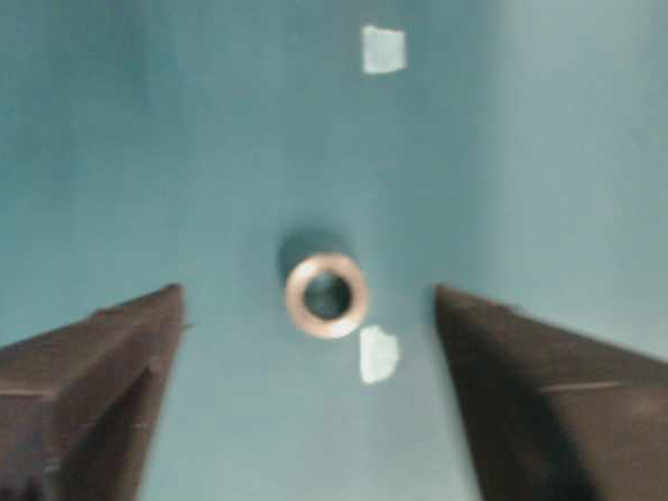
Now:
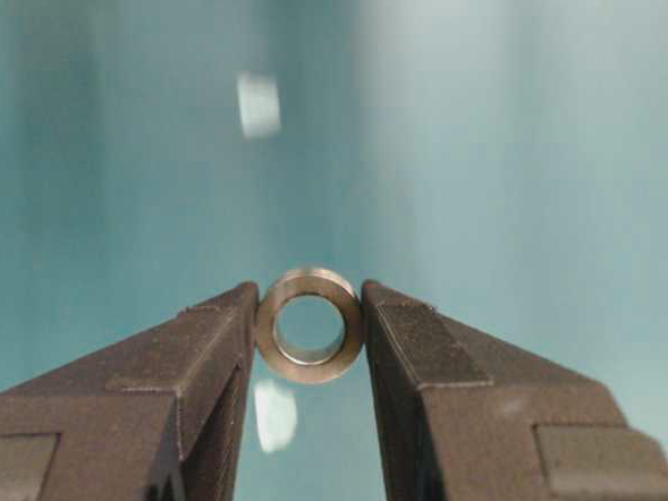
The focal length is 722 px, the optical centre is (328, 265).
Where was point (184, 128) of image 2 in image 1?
[289, 104]
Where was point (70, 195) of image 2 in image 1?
[168, 172]
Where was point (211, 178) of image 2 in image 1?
[317, 162]
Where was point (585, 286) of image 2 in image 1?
out of view
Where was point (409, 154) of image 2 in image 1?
[530, 145]
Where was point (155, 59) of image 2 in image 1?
[258, 20]
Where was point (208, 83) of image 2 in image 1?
[316, 51]
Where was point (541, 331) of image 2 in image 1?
[640, 337]
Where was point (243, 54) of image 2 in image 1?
[356, 19]
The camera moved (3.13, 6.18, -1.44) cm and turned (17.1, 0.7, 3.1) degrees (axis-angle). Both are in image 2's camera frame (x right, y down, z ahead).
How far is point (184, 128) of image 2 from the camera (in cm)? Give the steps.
Match in image 1: (289, 104)
Lens distortion: small
With the camera's turn undone = (289, 104) rotated by (-17.1, -0.7, -3.1) degrees = (278, 325)
Parallax in y = 325 − 128 = 197 px
Pixels from centre = 325 − 265 = 60 px
Depth = (focal length × move down − pixels from centre × move ahead) ÷ parallax = (722 × 6.18 − 60 × (-1.44)) ÷ 197 = (4461.96 − (-86.4)) ÷ 197 = 4548.36 ÷ 197 = 23.1 cm
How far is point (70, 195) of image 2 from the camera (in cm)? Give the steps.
Match in image 1: (168, 172)
Lens distortion: small
With the camera's turn undone = (168, 172) rotated by (-17.1, -0.7, -3.1) degrees = (158, 398)
Parallax in y = 398 − 195 = 203 px
Pixels from centre = 398 − 265 = 133 px
Depth = (focal length × move down − pixels from centre × move ahead) ÷ parallax = (722 × 6.18 − 133 × (-1.44)) ÷ 203 = (4461.96 − (-191.52)) ÷ 203 = 4653.48 ÷ 203 = 22.9 cm
